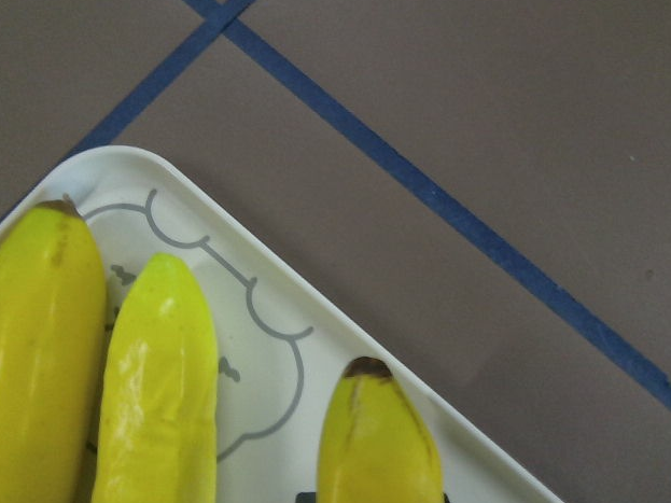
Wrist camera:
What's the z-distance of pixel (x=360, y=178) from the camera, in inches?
8.2 in
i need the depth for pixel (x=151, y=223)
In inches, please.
8.0 in
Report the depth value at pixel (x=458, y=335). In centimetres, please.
19.4 cm
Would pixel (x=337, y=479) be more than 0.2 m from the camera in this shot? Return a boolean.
false
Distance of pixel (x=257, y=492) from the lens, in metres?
0.182 m
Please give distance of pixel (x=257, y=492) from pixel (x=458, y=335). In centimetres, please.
9.5 cm
